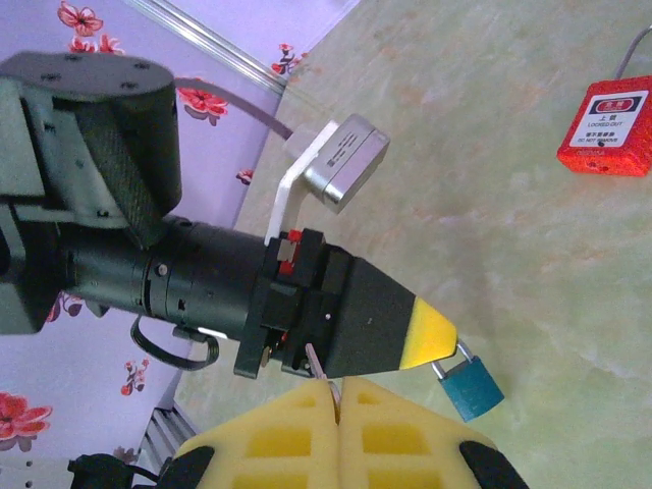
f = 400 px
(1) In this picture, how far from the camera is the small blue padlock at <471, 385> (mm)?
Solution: 201
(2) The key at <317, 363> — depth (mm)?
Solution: 180
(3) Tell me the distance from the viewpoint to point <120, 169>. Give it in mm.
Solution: 153
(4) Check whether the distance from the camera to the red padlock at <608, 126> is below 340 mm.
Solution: Yes.
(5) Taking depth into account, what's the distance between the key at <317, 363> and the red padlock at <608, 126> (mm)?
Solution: 186
